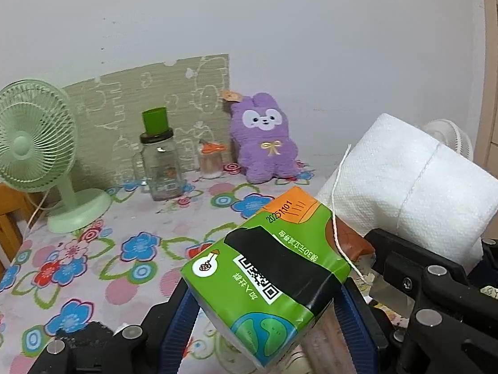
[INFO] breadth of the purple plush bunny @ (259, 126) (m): 0.117
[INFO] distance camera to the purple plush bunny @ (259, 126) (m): 0.587
